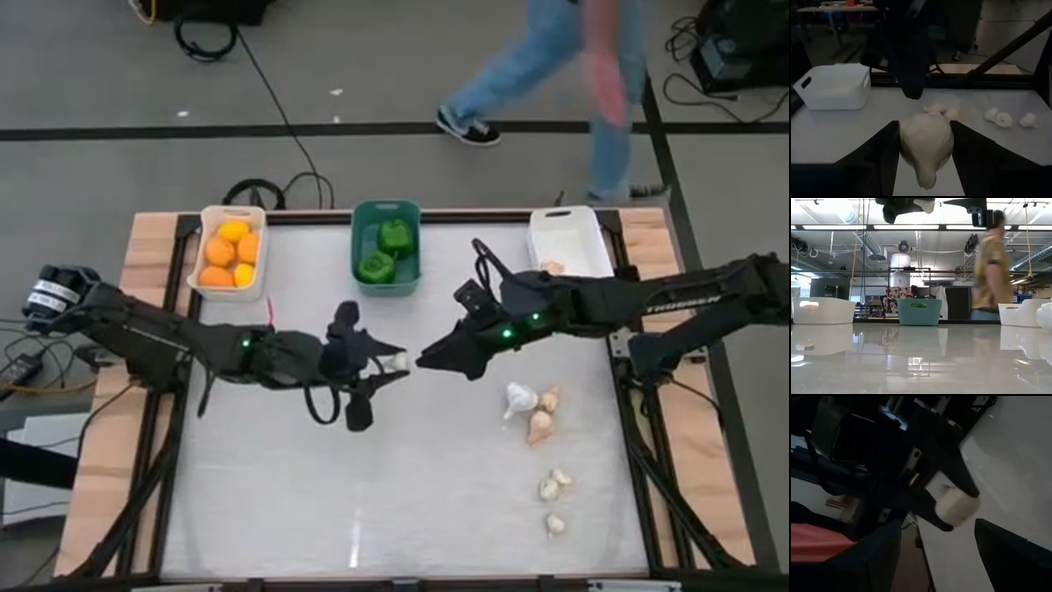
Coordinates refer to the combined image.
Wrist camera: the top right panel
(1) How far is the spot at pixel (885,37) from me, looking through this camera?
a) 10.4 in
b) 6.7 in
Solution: b
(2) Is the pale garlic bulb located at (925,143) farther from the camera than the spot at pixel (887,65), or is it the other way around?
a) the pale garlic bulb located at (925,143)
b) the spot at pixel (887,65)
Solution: b
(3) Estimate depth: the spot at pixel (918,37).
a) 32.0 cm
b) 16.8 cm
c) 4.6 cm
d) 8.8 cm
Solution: b
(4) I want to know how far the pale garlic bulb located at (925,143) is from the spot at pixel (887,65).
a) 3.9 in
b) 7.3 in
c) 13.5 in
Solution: a
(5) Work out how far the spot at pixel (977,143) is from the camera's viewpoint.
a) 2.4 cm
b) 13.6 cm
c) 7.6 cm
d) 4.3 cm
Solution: c
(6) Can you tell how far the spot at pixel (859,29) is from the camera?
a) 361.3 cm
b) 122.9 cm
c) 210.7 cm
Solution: a
